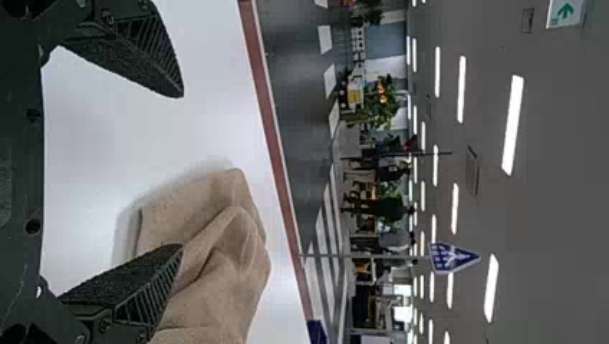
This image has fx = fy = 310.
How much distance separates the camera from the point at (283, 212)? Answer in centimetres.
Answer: 333.9 centimetres.
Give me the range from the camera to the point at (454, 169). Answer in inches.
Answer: 269.1 inches.
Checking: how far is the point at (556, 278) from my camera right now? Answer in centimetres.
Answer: 310.3 centimetres.
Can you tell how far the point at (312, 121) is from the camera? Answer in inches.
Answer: 199.7 inches.
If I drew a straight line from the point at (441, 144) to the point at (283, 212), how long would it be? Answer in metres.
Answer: 6.006 metres.
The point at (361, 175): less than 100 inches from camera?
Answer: Nope.
